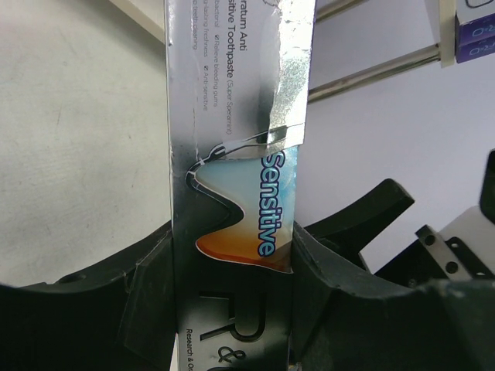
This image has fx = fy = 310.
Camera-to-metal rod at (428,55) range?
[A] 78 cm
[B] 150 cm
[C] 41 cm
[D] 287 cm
C
